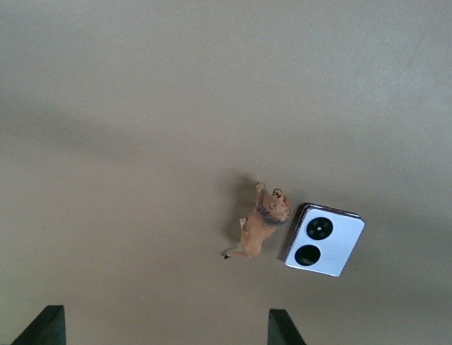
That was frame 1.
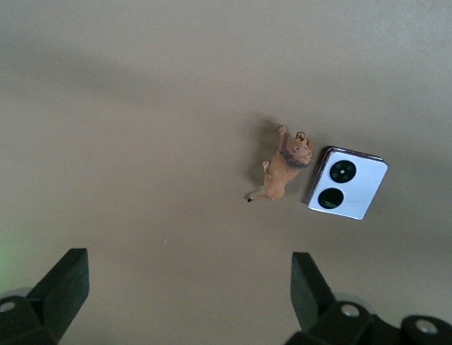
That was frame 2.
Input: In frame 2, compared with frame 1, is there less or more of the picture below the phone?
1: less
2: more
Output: 2: more
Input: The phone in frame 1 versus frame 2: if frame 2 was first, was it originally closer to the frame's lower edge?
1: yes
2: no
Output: 2: no
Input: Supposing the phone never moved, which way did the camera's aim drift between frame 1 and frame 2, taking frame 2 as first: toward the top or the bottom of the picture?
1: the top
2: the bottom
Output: 1: the top
